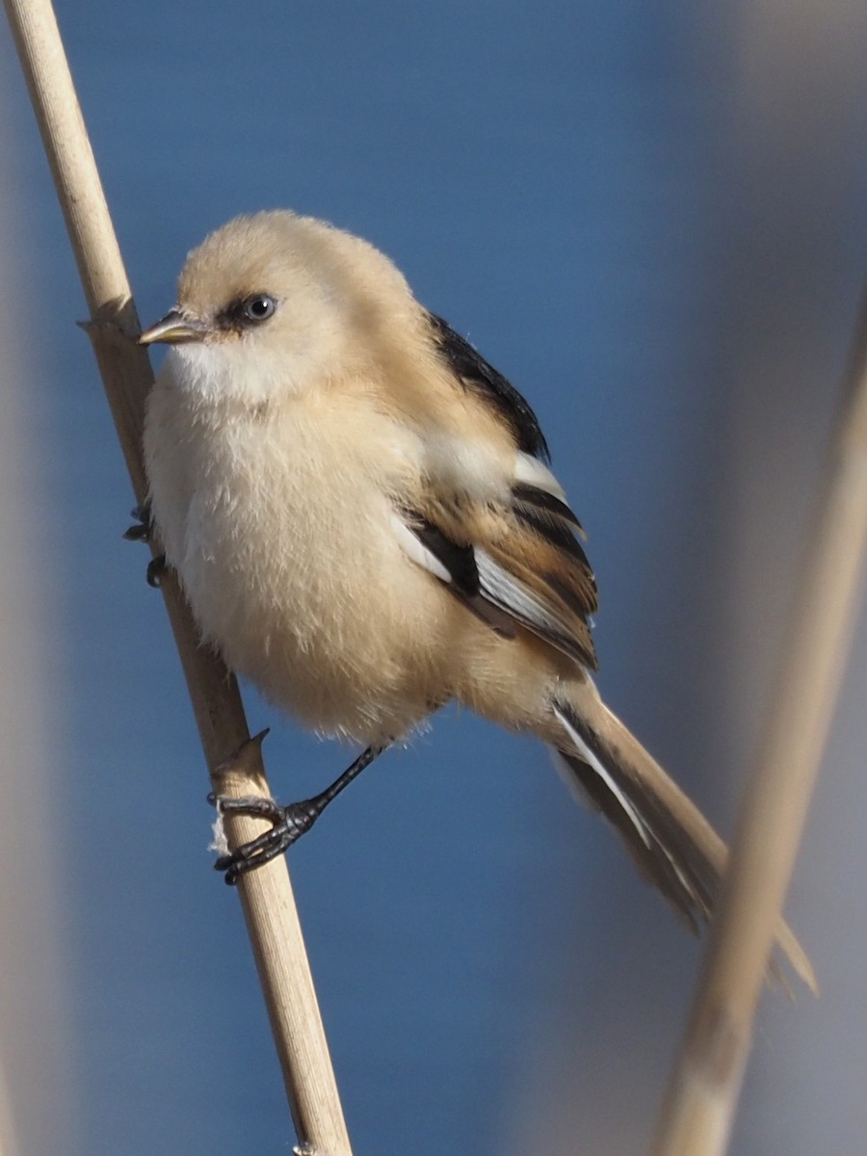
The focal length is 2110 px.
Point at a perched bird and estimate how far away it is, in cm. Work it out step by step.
Pixel: (387, 530)
Edge pixels: (191, 258), (798, 969)
Size in pixels = √((798 - 191)² + (969 - 258)²) = 935 px
Real size ≈ 13.0 cm
Depth = focal length · real size / size in pixels = 2110 · 13.0 / 935 = 29.3 cm
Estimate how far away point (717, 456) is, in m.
0.191
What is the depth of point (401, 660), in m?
0.298
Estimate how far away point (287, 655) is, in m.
0.291
